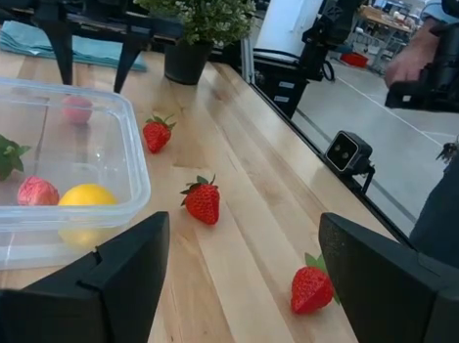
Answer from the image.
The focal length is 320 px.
**If you counted objects on each side of the photo's vertical midline, which side's count, left or right, would include the yellow lemon at (87, 195)?**
left

**If the yellow lemon at (87, 195) were slid sideways to the farther side edge of the photo, which edge would it reach, right or left?**
right

